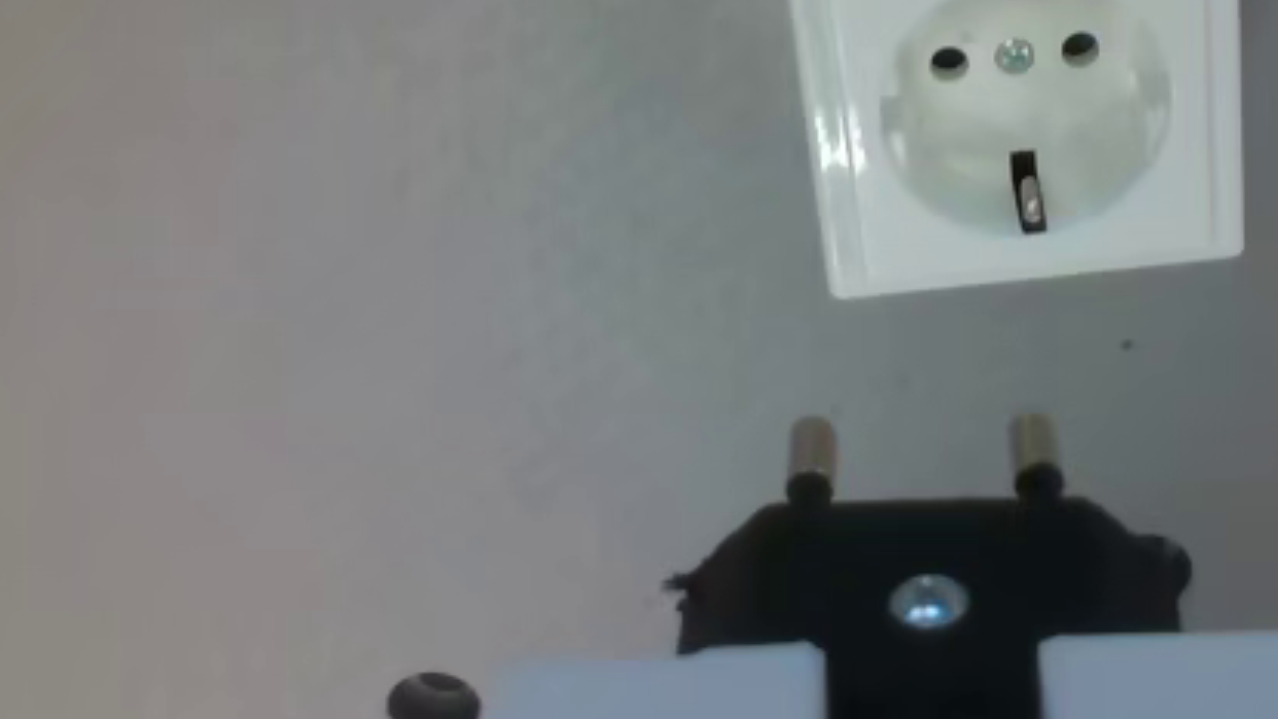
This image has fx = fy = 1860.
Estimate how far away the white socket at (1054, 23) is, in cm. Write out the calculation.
Real size: about 5.9 cm
Endpoints: (800, 52), (1236, 4)
Size in the image = sqrt((1236 - 800)^2 + (52 - 4)^2) = 439 px
Distance from the camera = focal length * real size / size in the image = 1860 * 5.9 / 439 = 25.0 cm
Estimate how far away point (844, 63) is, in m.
0.254
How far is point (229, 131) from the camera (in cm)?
30.9
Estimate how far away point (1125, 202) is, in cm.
26.3
